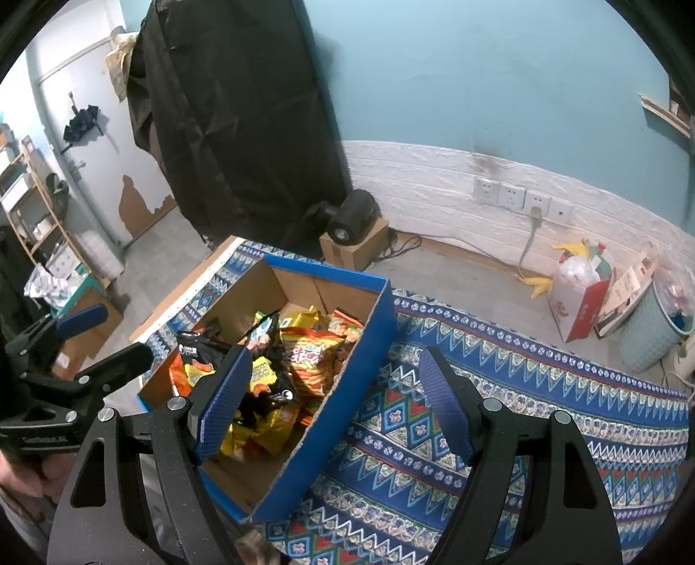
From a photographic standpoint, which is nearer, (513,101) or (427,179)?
(513,101)

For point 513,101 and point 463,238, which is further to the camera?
point 463,238

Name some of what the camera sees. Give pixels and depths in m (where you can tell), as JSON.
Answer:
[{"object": "table", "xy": [542, 413]}, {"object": "light blue basket", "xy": [651, 335]}, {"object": "snack bags", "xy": [304, 361], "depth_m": 0.273}]

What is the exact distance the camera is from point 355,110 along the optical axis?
792 mm

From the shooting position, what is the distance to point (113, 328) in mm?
1136

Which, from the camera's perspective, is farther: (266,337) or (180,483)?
(266,337)

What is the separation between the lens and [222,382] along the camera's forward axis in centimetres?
8.5

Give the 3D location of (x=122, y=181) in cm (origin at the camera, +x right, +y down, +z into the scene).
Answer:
(-187.0, -88.0, 167.0)

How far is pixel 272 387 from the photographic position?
0.783 feet

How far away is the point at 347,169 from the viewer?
3.292 feet

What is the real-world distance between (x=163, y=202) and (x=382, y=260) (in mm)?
2225

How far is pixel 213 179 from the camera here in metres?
0.658

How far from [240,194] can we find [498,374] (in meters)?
0.745

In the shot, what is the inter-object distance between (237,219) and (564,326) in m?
1.055

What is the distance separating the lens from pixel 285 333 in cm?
30.9

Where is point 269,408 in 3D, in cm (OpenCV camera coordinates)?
(-7.8, 14.7, 28.0)

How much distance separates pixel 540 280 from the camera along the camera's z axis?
0.745 m

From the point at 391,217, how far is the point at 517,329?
2.118 feet
